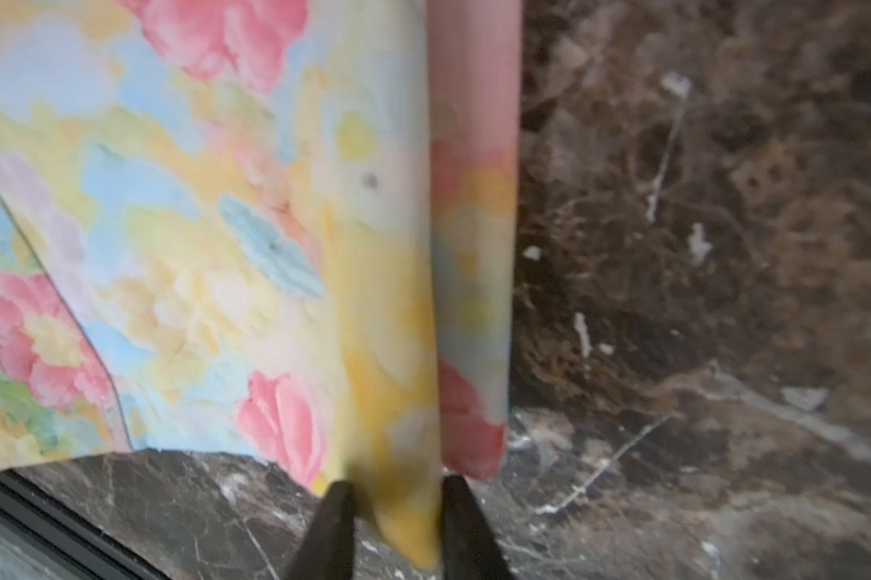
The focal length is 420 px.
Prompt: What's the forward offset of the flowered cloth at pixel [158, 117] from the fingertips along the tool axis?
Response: 1.3 inches.

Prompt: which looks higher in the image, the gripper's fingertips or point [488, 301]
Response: Point [488, 301].

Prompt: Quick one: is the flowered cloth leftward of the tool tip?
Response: Yes.

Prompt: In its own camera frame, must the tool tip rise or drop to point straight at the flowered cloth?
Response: Up.

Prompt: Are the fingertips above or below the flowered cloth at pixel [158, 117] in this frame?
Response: Below.

